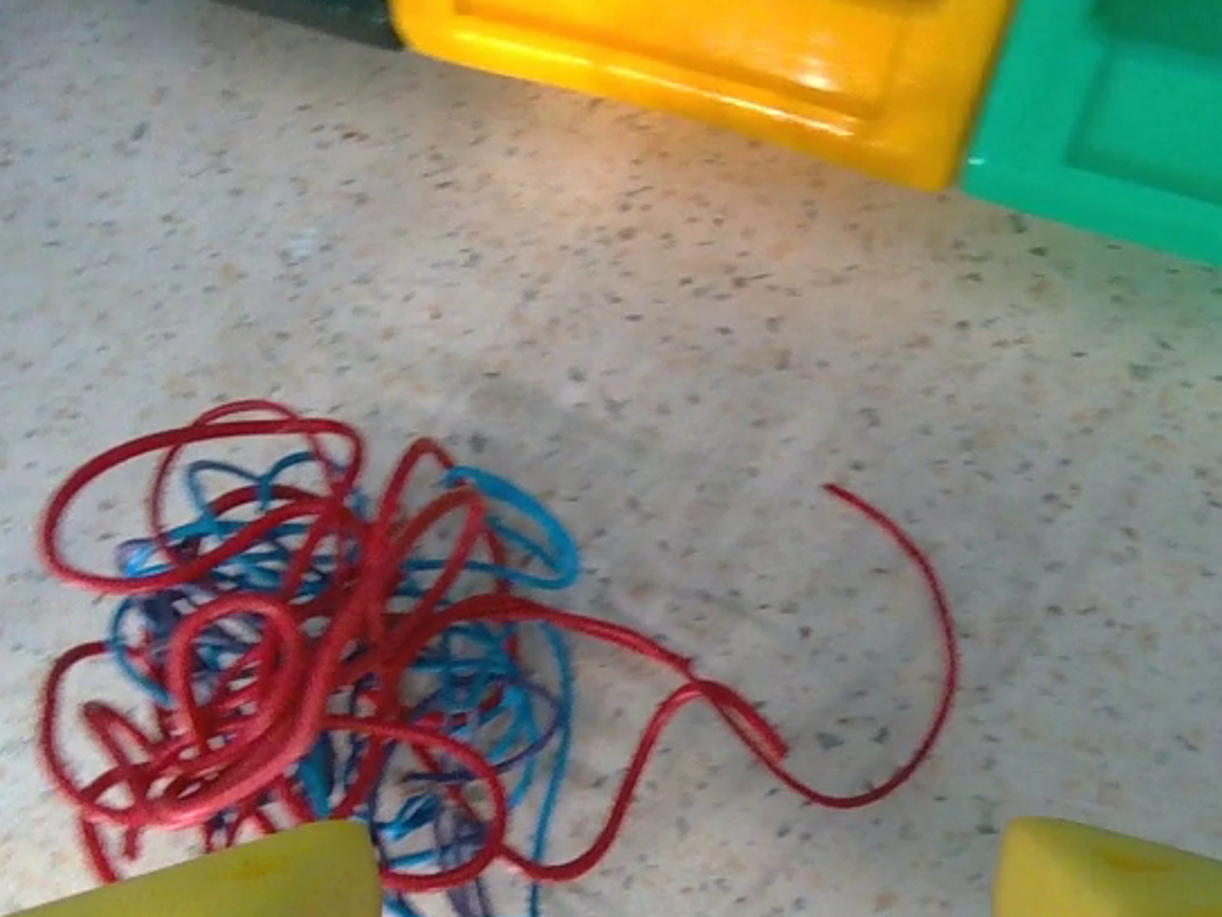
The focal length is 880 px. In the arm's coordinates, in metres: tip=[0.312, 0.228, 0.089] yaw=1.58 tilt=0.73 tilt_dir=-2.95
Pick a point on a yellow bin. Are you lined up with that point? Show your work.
Yellow bin: pixel (863, 79)
Spot straight below the gripper: (747, 821)
Error right in the picture ≈ 0.028 m
Error up in the picture ≈ 0.127 m
Picture right, in the arm's axes = (cos(yaw), sin(yaw)) = (cos(1.58), sin(1.58)) = (-0.009, 1.000)
Picture up, in the arm's axes = (-sin(yaw), cos(yaw)) = (-1.000, -0.009)
Move = error right × picture right + error up × picture up = 0.028 × (-0.009, 1.000) + 0.127 × (-1.000, -0.009) = (-0.127, 0.027) m
Goal = tip + move = (0.312, 0.228) + (-0.127, 0.027) = (0.185, 0.255) m
Distance to move = √((-0.127)² + 0.027²) = 0.130 m
Lined up (within 0.02 m)? 0.130 ≥ 0.02, so no
